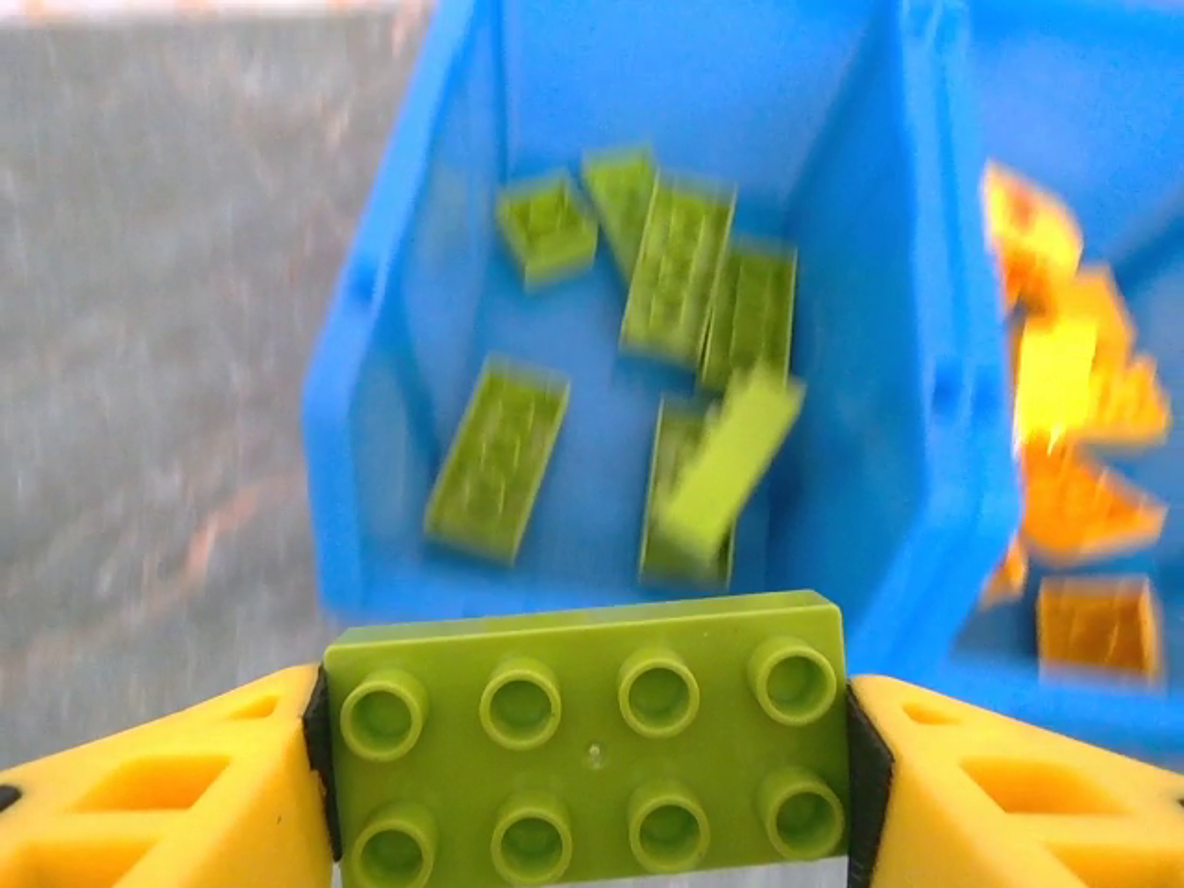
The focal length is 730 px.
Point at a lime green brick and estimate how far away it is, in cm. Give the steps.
Position in the image: (726, 470)
Edge pixels: (701, 443), (760, 479)
Size in the image = sqrt((760 - 701)**2 + (479 - 443)**2) = 69 px
True size ~ 2.1 cm
Distance = focal length * true size / size in the image = 730 * 2.1 / 69 = 22.2 cm
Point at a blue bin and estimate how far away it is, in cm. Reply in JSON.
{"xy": [824, 106], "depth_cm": 28.7}
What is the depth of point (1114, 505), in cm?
24.8
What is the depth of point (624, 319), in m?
0.29
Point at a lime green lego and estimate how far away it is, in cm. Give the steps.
Position in the image: (648, 739)
Edge pixels: (334, 765), (843, 722)
Size in the image = sqrt((843 - 334)**2 + (765 - 722)**2) = 511 px
True size ~ 6.0 cm
Distance = focal length * true size / size in the image = 730 * 6.0 / 511 = 8.6 cm
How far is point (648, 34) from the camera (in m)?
0.27
